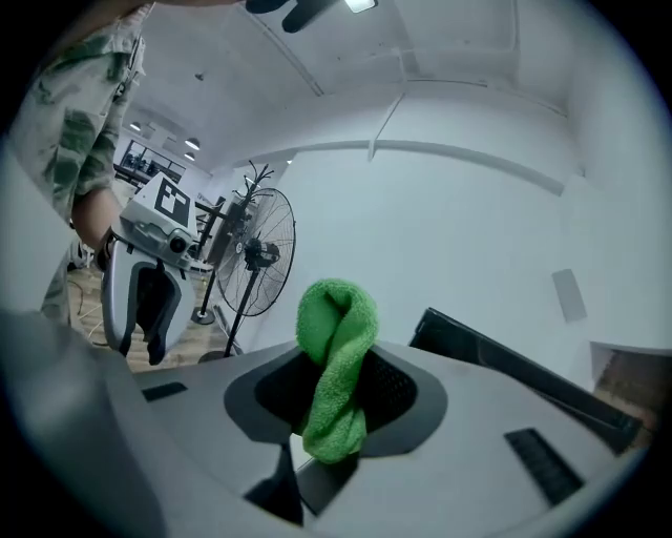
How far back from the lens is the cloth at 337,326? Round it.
Approximately 9 centimetres.

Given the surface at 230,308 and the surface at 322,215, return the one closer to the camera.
The surface at 322,215.

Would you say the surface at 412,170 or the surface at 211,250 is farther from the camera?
The surface at 211,250.

